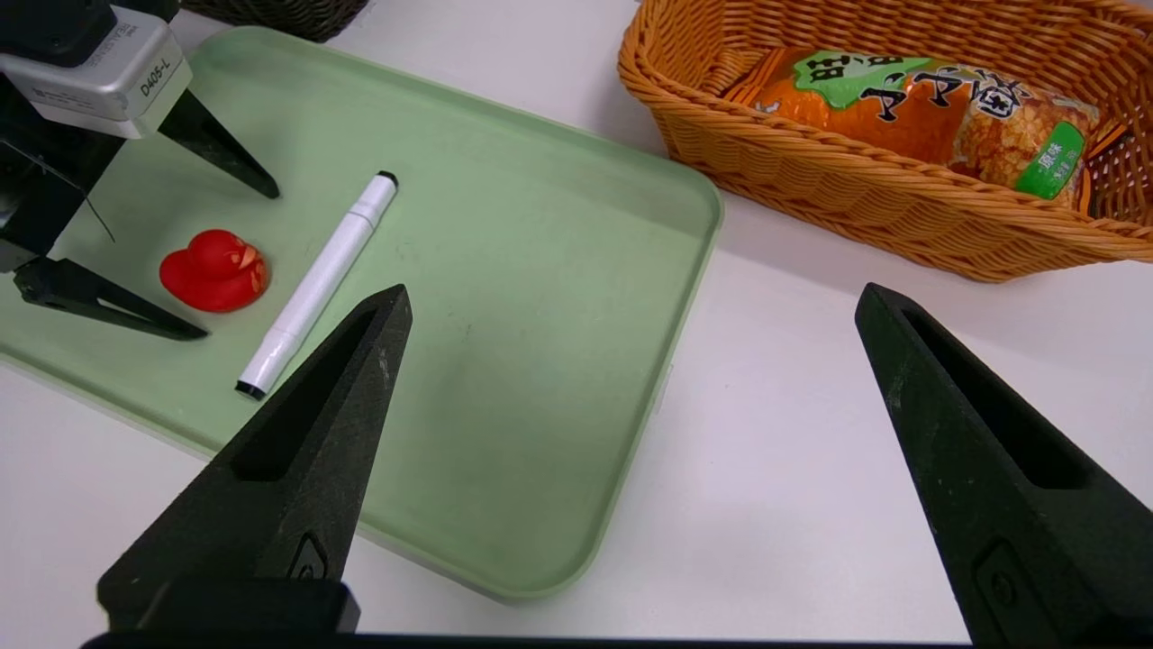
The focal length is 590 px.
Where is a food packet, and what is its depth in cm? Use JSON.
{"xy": [942, 111], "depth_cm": 31.1}
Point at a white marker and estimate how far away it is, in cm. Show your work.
Location: (298, 316)
Edge pixels: (247, 394), (392, 175)
Apparent span = sqrt((392 - 247)^2 + (394 - 175)^2) = 263 px
Actual span: about 14.9 cm
Distance from the camera = focal length * actual span / apparent span = 590 * 14.9 / 263 = 33.4 cm
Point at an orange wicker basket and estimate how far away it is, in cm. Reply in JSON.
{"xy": [966, 226], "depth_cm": 30.0}
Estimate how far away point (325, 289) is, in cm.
31.9
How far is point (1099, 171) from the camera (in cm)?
33.1
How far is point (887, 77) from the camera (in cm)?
31.9
